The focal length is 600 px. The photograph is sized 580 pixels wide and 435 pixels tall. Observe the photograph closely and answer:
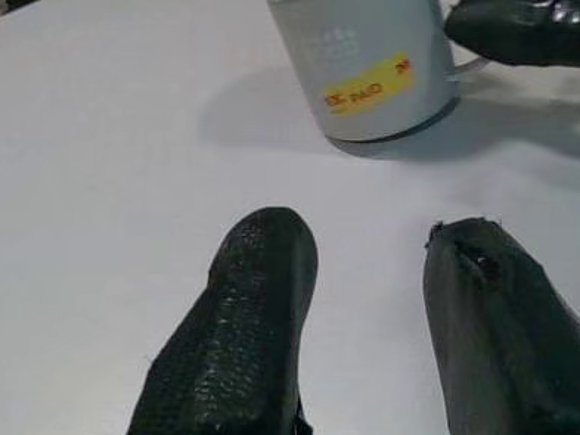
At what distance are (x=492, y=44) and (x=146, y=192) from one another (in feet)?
0.592

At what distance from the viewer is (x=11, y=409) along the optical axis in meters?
0.233

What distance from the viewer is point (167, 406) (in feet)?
0.207

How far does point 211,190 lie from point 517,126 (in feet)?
0.487

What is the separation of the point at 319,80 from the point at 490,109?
0.278 feet

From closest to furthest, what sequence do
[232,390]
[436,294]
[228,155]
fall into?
[232,390], [436,294], [228,155]

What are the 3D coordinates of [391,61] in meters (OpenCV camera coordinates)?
(0.045, -0.069, 0.263)

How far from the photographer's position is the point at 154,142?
1.130ft

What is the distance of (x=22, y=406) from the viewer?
232 millimetres

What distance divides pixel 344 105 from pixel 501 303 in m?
0.220

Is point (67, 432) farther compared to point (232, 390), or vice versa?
point (67, 432)

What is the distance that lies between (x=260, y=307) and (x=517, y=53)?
0.678 ft

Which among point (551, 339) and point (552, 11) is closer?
point (551, 339)

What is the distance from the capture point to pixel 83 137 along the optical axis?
1.206 ft

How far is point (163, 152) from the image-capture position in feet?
1.098

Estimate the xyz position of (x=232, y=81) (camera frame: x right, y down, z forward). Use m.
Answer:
(-0.036, -0.084, 0.372)

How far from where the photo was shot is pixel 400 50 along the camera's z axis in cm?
26.1

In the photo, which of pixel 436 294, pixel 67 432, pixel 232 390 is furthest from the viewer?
pixel 67 432

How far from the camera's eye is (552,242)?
223 millimetres

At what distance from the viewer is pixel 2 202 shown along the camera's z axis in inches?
13.31

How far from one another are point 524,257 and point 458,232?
1.1 centimetres

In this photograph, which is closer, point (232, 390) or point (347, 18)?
point (232, 390)

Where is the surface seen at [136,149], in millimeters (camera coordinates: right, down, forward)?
(-86, -38, 343)
